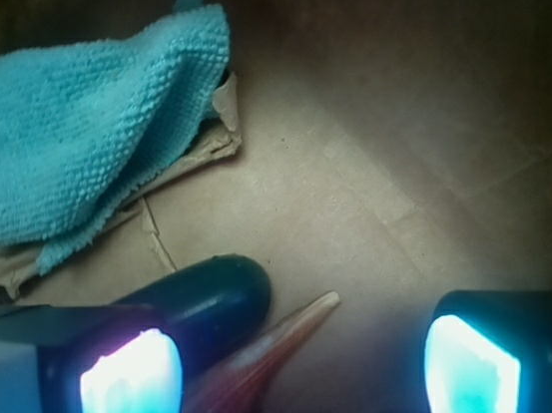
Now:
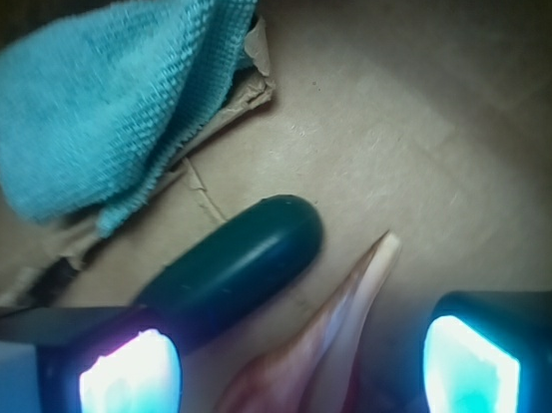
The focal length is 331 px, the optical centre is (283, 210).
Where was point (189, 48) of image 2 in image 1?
[150, 101]
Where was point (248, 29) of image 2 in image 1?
[217, 85]
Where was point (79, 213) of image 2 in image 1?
[19, 247]
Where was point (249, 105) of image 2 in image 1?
[212, 155]
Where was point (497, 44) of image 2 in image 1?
[463, 134]
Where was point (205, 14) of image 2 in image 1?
[170, 70]
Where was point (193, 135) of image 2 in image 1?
[150, 179]
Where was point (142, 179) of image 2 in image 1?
[90, 218]
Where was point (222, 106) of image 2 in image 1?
[184, 153]
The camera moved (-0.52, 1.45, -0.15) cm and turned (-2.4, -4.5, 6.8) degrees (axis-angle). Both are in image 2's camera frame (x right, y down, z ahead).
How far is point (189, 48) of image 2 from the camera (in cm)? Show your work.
Same point in image 1: (150, 101)
Lens distortion: small
Without the rotation = (150, 101) rotated by (2.4, 4.5, -6.8) degrees = (165, 104)
Shift in y = 104 − 48 = 56 px
Pixels from centre = 104 − 210 = -106 px
Depth = (focal length × move down − pixels from centre × move ahead) ÷ shift = (331 × 1.45 − (-106) × (-0.15)) ÷ 56 = (479.95 − 15.9) ÷ 56 = 464.05 ÷ 56 = 8.3 cm
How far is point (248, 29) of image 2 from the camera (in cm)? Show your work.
Same point in image 1: (217, 85)
Lens distortion: small
Without the rotation = (217, 85) rotated by (2.4, 4.5, -6.8) degrees = (228, 78)
Shift in y = 78 − 29 = 49 px
Pixels from centre = 78 − 210 = -132 px
Depth = (focal length × move down − pixels from centre × move ahead) ÷ shift = (331 × 1.45 − (-132) × (-0.15)) ÷ 49 = (479.95 − 19.8) ÷ 49 = 460.15 ÷ 49 = 9.4 cm
